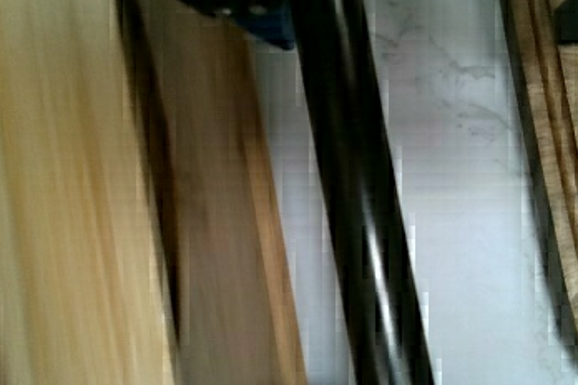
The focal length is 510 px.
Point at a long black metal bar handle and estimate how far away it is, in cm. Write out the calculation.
Pixel: (381, 301)
Opposite edges: (324, 192), (394, 179)
Apparent size = sqrt((394 - 324)^2 + (192 - 179)^2) = 71 px
True size ≈ 2.0 cm
Distance = focal length * true size / apparent size = 510 * 2.0 / 71 = 14.4 cm
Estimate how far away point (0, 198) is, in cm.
10.8
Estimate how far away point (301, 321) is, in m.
0.227
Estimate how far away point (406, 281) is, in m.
0.138
